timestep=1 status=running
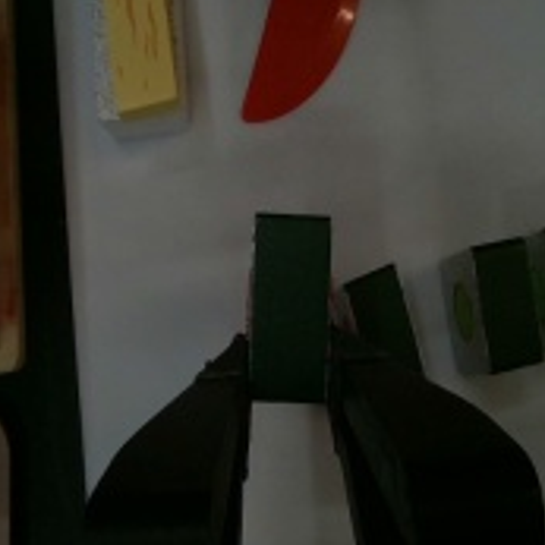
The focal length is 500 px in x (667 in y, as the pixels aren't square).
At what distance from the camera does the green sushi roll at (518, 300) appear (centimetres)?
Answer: 18.5cm
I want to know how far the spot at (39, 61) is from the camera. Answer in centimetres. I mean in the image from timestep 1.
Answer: 23.3cm
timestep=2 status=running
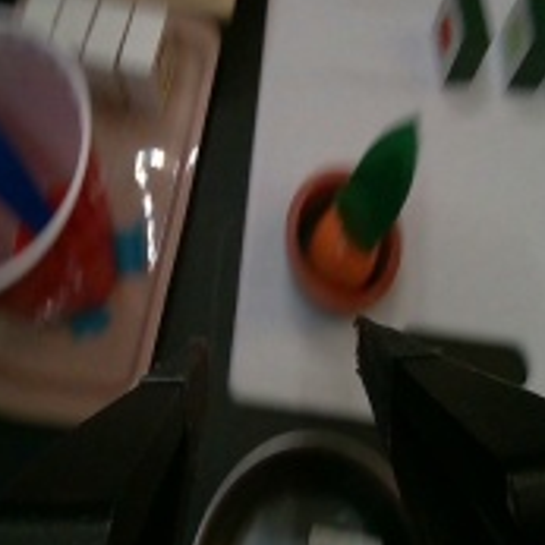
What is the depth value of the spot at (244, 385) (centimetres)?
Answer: 27.3cm
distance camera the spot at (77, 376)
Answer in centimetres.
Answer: 26.8cm
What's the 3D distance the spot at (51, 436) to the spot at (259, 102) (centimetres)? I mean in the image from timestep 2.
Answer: 18.9cm
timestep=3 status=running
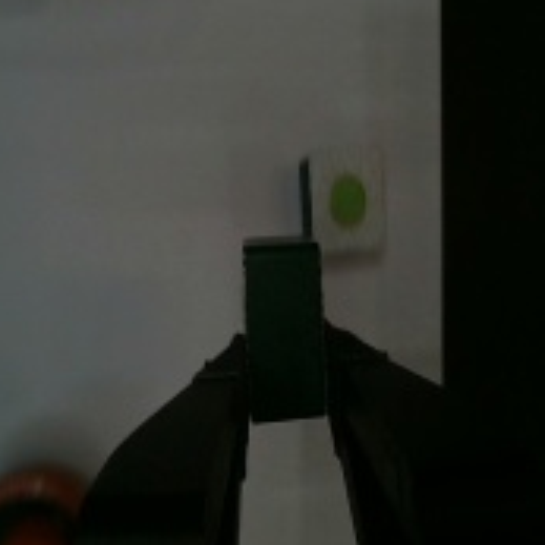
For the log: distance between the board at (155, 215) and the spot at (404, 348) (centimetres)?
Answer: 14.3cm
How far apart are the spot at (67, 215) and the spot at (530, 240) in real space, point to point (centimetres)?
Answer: 24.7cm
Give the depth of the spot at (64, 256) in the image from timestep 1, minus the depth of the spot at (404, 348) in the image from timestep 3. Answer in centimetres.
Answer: -4.3cm
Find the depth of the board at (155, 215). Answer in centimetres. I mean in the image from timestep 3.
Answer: 24.5cm
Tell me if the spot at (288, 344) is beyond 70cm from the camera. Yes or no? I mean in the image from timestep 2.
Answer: No
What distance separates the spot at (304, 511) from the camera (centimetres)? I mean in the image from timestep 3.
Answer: 27.0cm
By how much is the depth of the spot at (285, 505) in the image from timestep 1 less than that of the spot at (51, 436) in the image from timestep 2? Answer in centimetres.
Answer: 4.8cm
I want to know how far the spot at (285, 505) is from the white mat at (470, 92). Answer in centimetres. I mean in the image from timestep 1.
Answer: 16.3cm
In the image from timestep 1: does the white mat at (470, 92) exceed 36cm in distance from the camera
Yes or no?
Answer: No
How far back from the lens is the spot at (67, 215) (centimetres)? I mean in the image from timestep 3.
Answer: 23.9cm
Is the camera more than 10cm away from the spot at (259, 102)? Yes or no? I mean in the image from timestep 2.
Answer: Yes
